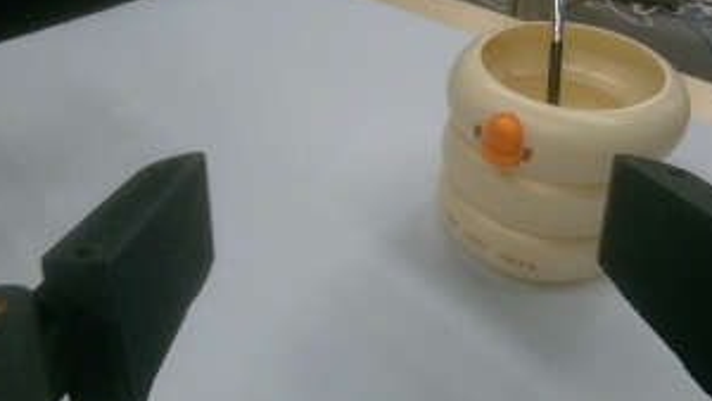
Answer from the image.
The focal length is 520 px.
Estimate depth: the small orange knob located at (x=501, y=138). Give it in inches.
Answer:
It's roughly 8 inches from the lens.
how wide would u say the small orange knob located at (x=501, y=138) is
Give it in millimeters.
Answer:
About 16 millimeters.
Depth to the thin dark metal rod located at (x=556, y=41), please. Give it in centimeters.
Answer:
25 centimeters or so.
